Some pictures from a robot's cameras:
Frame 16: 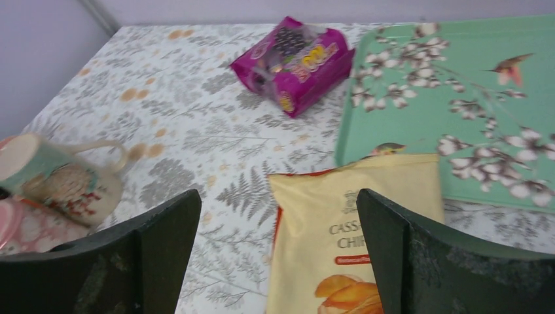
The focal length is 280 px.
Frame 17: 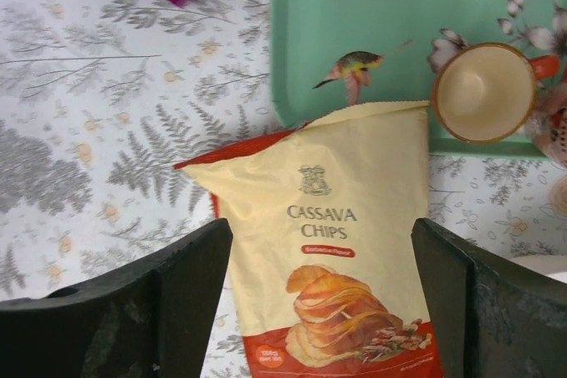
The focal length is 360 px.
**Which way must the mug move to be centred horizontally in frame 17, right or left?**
left

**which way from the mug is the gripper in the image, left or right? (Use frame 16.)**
right

